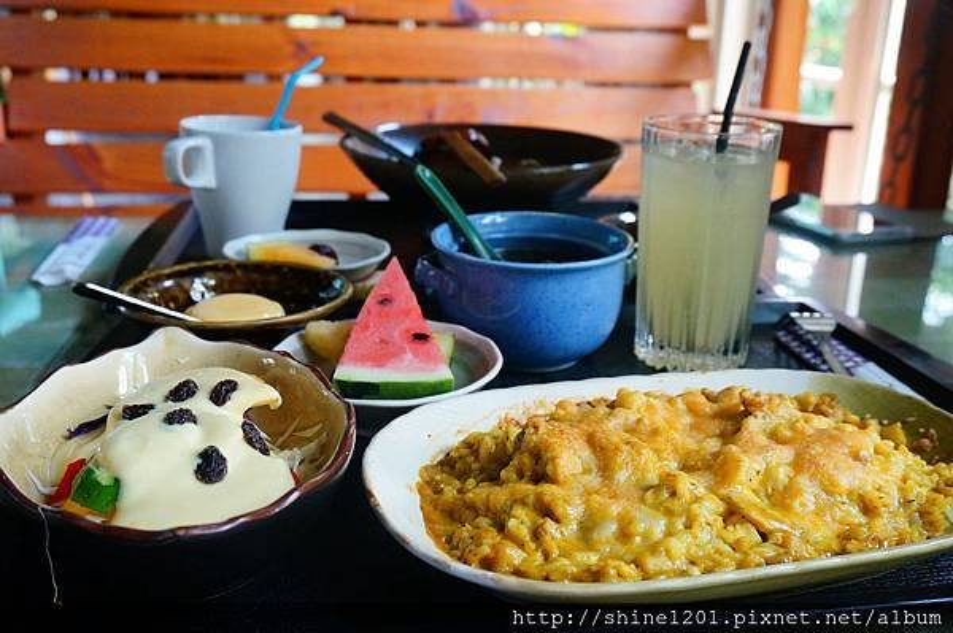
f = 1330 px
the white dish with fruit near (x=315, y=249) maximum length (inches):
4
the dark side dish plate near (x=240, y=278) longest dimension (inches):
5
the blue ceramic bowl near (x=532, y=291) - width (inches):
4
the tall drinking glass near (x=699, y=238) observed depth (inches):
29
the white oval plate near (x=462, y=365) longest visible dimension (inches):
5
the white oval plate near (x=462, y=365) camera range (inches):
27
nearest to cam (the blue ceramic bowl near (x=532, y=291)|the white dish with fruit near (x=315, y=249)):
blue ceramic bowl
